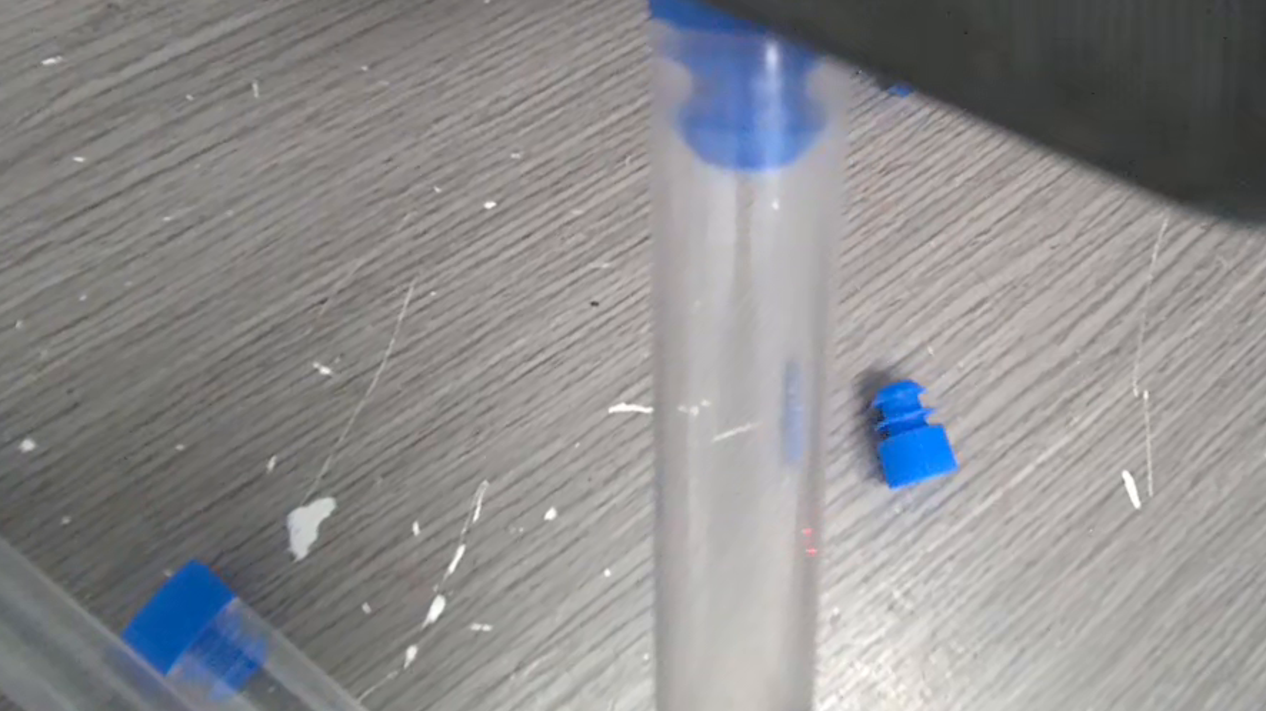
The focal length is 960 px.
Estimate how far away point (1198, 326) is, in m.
0.255
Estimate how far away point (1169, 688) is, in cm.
22.9
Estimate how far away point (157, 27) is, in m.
0.195
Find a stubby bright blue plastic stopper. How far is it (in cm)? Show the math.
Pixel: (169, 633)
Opposite edges: (155, 594), (244, 683)
Size in pixels = √((244 − 155)² + (683 − 594)²) = 126 px
True size ≈ 2.1 cm
Depth = focal length × true size / size in pixels = 960 × 2.1 / 126 = 16.0 cm
